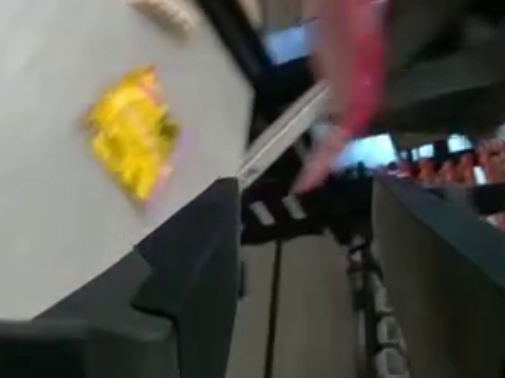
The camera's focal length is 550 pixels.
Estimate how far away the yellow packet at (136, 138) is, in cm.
36.8
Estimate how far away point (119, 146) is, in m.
0.346
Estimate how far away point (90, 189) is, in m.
0.318
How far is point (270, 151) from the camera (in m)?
0.525
